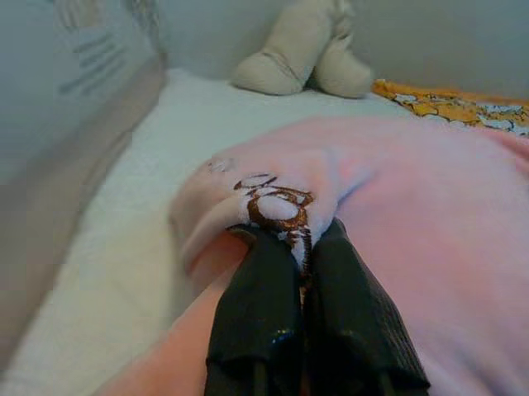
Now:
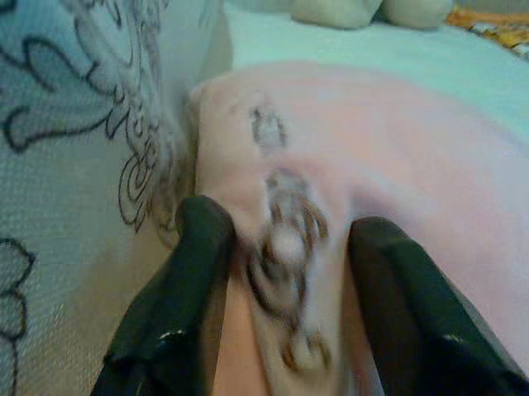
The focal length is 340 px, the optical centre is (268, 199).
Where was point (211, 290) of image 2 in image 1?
on the gripper
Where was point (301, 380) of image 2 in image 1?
out of view
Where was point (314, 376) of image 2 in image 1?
out of view
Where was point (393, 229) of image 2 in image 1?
on the gripper
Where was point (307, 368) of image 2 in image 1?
out of view
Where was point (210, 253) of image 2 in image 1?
on the gripper
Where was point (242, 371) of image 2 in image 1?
out of view
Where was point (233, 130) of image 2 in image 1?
out of view
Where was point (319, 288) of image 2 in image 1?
out of view
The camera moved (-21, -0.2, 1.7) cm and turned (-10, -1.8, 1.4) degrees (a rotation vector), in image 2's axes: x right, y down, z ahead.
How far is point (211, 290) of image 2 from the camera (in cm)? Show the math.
In image 1: it moves with the camera, so can't triangulate
Depth by eye ≈ 6.7 cm
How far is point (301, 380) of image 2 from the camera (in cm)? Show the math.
In image 1: out of view, so can't triangulate
Depth by eye ≈ 7.7 cm
